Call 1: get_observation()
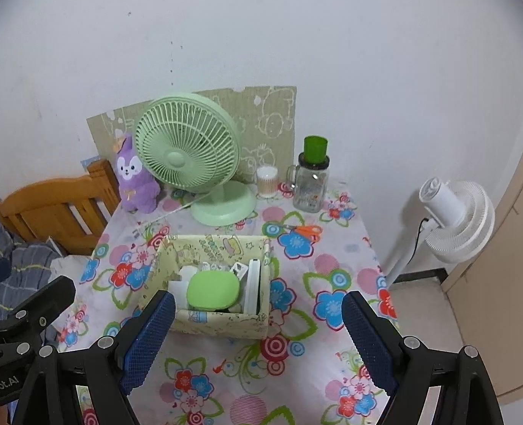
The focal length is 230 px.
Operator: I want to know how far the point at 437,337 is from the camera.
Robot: 0.889 m.
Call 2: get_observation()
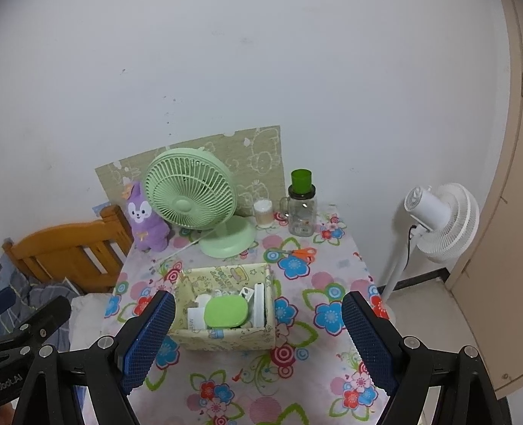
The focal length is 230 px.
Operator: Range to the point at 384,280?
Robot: 1.091 m.
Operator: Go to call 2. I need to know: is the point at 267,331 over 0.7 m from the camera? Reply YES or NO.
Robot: NO.
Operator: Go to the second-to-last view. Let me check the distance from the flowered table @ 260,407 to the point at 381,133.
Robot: 0.712 m.
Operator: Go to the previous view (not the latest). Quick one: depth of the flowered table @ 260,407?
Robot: 0.264 m.
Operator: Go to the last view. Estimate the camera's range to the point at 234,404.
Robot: 0.316 m.
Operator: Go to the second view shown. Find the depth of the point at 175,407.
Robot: 0.309 m.
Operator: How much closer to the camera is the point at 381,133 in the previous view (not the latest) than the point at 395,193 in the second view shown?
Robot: 0.189 m.
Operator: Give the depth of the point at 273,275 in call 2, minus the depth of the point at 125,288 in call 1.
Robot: 0.129 m.
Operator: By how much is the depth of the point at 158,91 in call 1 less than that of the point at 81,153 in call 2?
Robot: 0.079 m.
